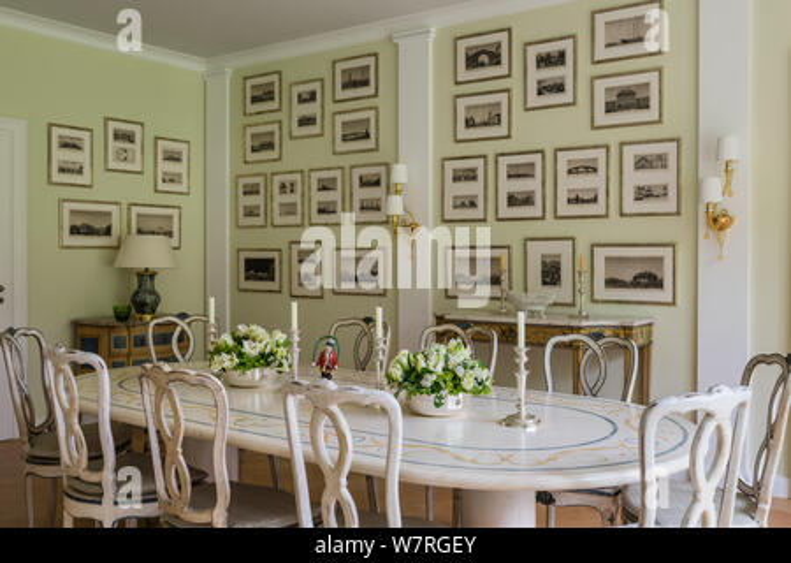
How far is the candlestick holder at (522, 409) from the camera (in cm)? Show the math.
Edge pixels: (526, 346), (508, 427)
Real size ≈ 27.6 cm
Apparent size = √((526 - 508)² + (427 - 346)²) = 83 px
Focal length ≈ 770 px
Depth = focal length · real size / apparent size = 770 · 27.6 / 83 = 256.0 cm
